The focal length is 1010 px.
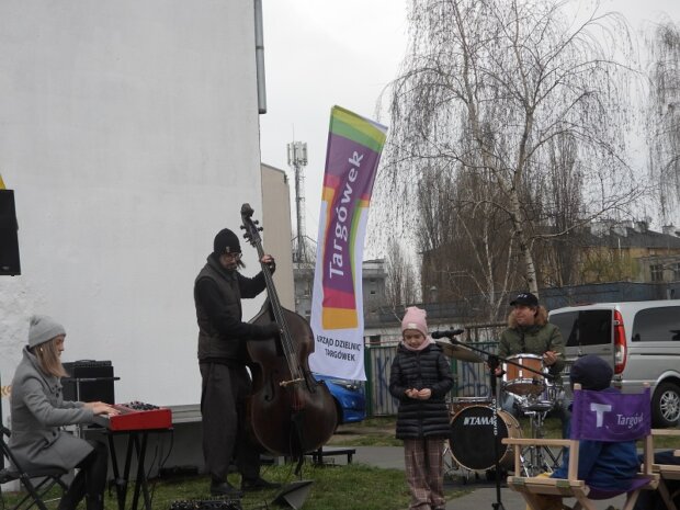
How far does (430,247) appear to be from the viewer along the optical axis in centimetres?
2606

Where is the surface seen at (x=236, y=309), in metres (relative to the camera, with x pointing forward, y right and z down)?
(8.35, -0.85, 0.45)

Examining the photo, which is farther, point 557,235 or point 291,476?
point 557,235

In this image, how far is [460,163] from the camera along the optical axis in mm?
20953

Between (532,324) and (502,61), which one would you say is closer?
(532,324)

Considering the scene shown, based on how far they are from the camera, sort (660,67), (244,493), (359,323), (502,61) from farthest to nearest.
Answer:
(660,67) > (502,61) > (359,323) > (244,493)

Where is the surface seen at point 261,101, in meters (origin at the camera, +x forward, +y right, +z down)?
(12.09, -0.93, -1.83)

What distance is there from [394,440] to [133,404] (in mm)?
8677

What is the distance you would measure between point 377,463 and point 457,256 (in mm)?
16686

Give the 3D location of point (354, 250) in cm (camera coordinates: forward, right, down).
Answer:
(1002, 15, -4)

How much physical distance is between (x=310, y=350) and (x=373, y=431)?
1013 cm

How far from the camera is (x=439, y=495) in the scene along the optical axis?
7.82 metres

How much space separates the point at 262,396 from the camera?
7.92 m

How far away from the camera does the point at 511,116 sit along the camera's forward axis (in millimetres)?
20000

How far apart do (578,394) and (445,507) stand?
117 inches

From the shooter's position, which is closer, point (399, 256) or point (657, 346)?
point (657, 346)

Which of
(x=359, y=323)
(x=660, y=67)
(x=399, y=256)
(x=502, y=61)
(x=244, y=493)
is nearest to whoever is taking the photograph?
(x=244, y=493)

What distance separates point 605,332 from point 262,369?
841 cm

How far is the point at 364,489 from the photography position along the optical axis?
30.2 feet

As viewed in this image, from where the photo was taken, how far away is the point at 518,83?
19859 millimetres

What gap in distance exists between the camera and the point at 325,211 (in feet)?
32.0

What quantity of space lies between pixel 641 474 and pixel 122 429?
3310mm

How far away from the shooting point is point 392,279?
57219 millimetres
